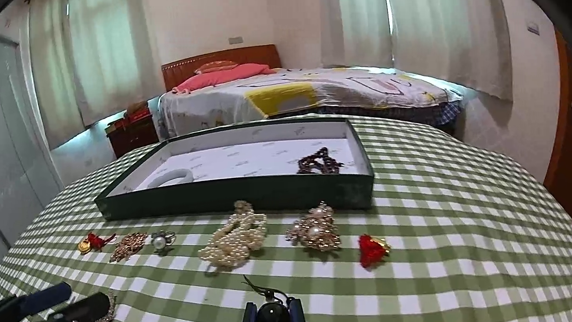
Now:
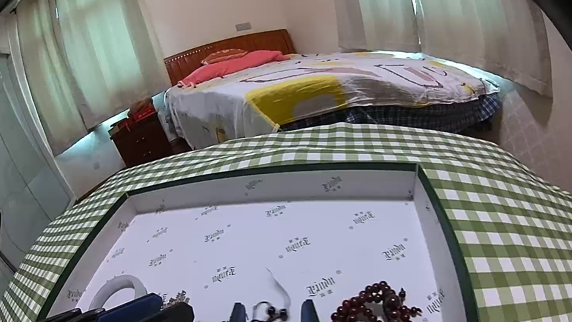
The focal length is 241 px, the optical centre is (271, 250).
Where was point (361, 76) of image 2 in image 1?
[331, 84]
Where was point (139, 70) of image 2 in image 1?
[137, 74]
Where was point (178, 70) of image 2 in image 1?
[173, 78]
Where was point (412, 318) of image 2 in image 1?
[339, 167]
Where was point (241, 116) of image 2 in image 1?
[241, 108]
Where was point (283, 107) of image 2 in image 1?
[271, 104]
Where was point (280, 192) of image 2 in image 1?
[271, 136]
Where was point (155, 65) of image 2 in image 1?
[153, 70]
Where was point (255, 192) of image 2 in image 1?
[256, 136]
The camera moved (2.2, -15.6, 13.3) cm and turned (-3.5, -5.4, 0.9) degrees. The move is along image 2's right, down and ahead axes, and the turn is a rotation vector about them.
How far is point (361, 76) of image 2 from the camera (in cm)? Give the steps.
In image 1: (331, 84)
Lens distortion: too large to triangulate
Depth: about 43.4 cm
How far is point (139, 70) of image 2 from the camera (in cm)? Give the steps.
In image 1: (137, 74)
Lens distortion: too large to triangulate
Depth: about 148.0 cm
